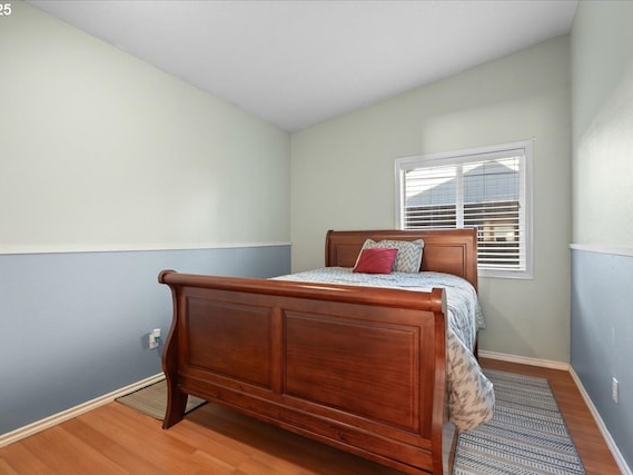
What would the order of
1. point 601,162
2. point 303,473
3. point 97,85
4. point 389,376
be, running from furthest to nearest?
point 97,85
point 601,162
point 303,473
point 389,376

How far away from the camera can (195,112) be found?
2963 mm

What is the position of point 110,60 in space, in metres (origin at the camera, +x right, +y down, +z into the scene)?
(-1.49, -1.28, 2.33)

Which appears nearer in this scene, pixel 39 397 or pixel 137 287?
pixel 39 397

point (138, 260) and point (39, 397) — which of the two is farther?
point (138, 260)

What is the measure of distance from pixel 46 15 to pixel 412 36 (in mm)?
2479

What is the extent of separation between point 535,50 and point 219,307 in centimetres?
343

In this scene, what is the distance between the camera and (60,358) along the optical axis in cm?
204

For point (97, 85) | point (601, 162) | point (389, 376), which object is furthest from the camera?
point (97, 85)

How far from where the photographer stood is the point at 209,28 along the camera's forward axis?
87.9 inches

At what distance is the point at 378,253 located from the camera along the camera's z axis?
3.04 metres

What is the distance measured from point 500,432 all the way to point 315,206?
2900mm

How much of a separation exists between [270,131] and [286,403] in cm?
322

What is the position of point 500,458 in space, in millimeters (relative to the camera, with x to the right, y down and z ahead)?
(939, 1133, 1648)

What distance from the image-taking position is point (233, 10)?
2087mm

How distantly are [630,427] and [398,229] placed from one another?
2319mm

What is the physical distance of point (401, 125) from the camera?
3.53 m

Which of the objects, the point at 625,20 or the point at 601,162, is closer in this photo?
the point at 625,20

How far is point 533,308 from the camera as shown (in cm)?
290

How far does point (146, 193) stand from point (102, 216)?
373 mm

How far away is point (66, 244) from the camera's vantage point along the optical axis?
2087 mm

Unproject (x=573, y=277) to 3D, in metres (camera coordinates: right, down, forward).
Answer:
(2.10, 0.33, 2.63)

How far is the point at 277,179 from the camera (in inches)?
160
